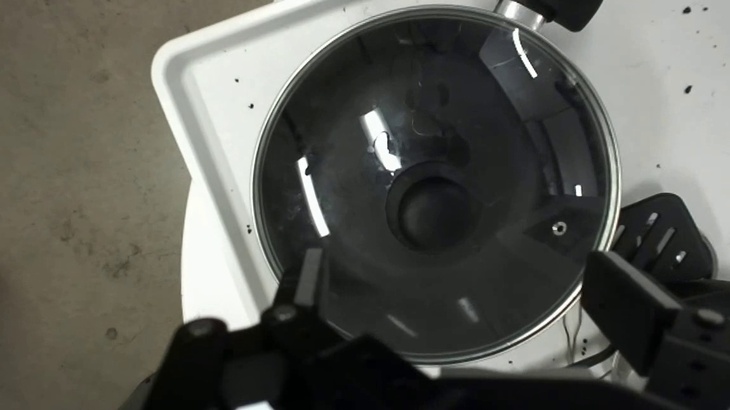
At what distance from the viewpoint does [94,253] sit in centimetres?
140.4

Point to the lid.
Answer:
(353,193)

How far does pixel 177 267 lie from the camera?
1.392m

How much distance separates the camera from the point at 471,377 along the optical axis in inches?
3.86

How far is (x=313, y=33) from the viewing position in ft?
1.406

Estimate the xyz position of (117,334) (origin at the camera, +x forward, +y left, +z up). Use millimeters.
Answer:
(1457, 777, -409)

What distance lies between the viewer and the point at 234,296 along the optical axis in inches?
19.57

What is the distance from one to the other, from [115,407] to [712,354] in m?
1.786

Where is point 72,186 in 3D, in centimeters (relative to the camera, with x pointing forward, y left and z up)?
(136.3, 85.2, 5.3)

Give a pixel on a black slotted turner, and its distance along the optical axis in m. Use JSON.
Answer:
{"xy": [657, 237], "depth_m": 0.394}

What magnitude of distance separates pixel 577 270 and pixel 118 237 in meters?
1.387

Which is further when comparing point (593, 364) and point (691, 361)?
point (593, 364)

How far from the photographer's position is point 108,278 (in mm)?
1418

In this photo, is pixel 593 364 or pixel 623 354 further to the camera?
pixel 593 364

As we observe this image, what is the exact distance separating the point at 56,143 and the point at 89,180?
13.5 cm

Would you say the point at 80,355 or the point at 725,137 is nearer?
the point at 725,137

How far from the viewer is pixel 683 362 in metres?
0.092

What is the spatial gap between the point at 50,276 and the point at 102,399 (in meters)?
0.436

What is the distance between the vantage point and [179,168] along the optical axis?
132.4 centimetres
